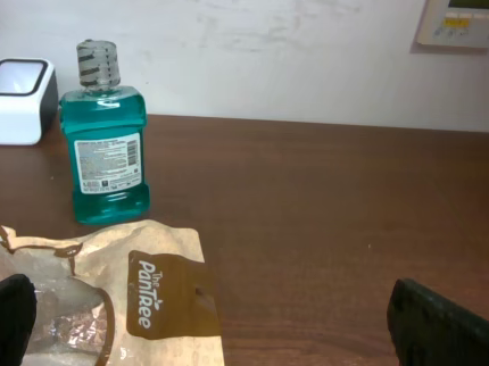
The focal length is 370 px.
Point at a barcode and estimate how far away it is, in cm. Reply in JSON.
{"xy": [134, 142], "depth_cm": 34.6}
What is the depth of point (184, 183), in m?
0.45
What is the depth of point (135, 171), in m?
0.36
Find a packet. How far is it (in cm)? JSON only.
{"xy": [121, 280], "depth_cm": 27.7}
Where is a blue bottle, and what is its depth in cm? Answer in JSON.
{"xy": [104, 119], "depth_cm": 32.0}
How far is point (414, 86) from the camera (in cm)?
61.9
